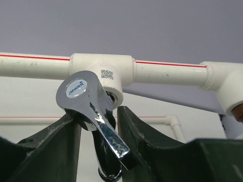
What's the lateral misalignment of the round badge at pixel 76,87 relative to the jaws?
Maybe 15 mm to the left.
